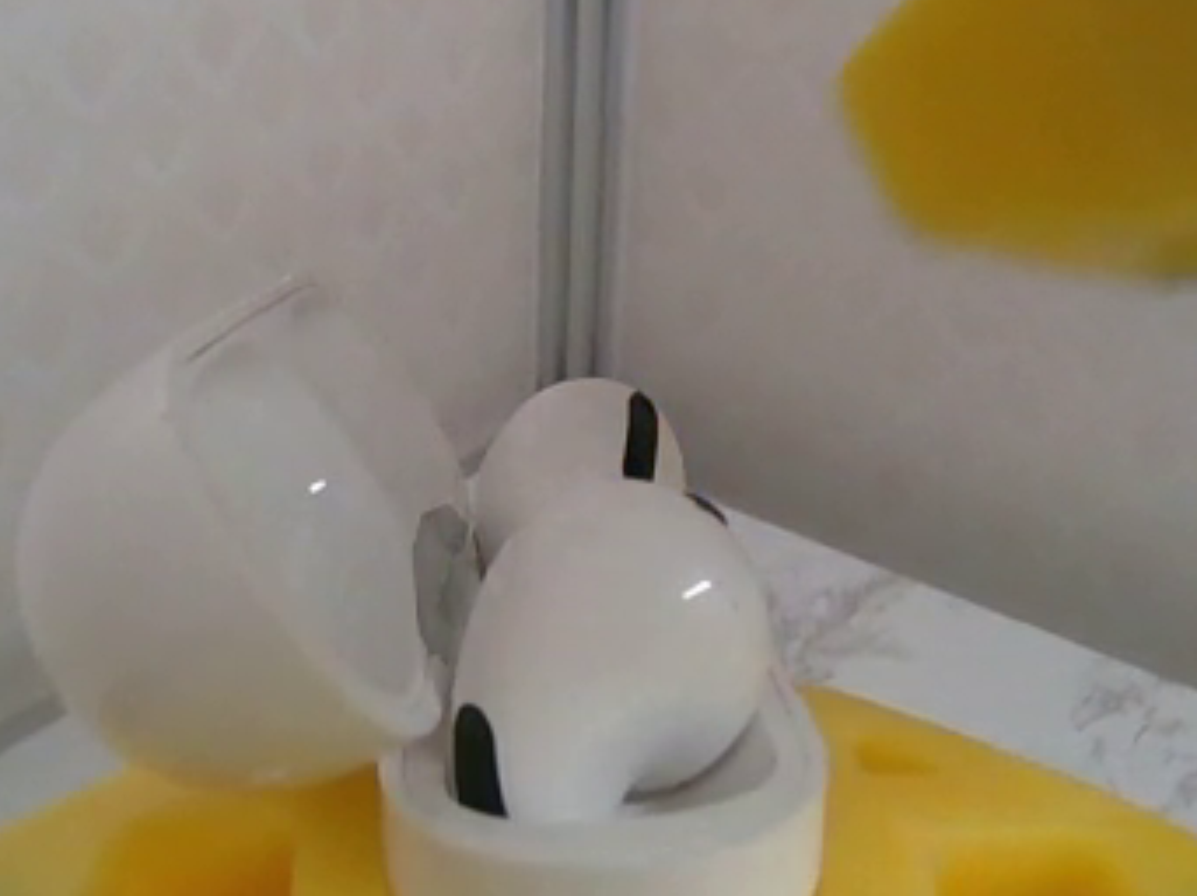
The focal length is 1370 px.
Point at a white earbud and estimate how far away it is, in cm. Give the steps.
Pixel: (610, 673)
Endpoints: (583, 817), (649, 484)
Size in pixels = sqrt((649 - 583)^2 + (817 - 484)^2) = 339 px
Real size ≈ 1.6 cm
Distance = focal length * real size / size in pixels = 1370 * 1.6 / 339 = 6.5 cm
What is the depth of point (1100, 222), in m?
0.100
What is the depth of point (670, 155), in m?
0.785
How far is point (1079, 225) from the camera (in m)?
0.100
